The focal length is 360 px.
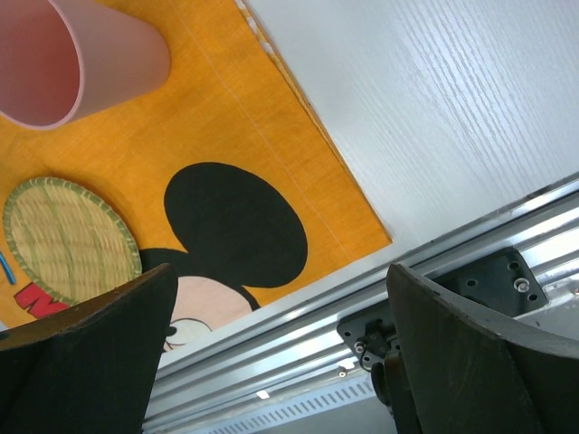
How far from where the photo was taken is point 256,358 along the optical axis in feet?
1.493

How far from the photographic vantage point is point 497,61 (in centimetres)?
26.7

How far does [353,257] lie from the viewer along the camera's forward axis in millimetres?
361

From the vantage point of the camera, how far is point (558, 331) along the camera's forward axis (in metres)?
0.345

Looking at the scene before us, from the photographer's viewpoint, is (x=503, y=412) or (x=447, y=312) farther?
(x=447, y=312)

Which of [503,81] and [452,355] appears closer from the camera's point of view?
[452,355]

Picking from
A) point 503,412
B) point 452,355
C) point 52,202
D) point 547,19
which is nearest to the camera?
point 503,412

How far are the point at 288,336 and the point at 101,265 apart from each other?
0.802 feet

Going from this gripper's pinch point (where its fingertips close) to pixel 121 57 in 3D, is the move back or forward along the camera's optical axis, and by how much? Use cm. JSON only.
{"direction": "forward", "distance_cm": 9.0}

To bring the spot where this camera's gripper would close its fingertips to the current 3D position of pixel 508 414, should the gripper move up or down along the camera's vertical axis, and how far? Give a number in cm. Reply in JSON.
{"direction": "down", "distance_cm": 1.8}

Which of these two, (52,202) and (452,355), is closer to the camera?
(452,355)

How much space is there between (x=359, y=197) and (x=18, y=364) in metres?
0.298

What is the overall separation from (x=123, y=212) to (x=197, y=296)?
0.129m

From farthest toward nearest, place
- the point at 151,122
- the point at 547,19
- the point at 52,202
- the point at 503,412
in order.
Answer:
the point at 52,202
the point at 151,122
the point at 547,19
the point at 503,412

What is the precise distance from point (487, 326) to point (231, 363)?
43.9 cm

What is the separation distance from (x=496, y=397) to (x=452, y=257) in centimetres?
29.5

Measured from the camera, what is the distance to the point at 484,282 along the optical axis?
0.340 meters

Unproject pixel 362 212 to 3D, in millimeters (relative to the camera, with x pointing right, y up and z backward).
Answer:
(70, 7, -339)

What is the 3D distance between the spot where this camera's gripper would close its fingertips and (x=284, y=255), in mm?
229

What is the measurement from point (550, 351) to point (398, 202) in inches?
10.86

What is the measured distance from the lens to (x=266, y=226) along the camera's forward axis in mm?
367

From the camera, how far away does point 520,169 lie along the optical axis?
29.5cm

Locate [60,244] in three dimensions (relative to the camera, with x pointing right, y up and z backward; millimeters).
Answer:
(-284, -31, -435)

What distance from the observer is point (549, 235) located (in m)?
0.312

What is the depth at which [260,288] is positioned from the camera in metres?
0.403

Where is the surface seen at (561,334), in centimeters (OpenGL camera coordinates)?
(26.8, -11.3, -34.5)

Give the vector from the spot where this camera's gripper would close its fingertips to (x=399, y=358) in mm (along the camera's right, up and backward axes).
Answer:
(88, -86, -120)
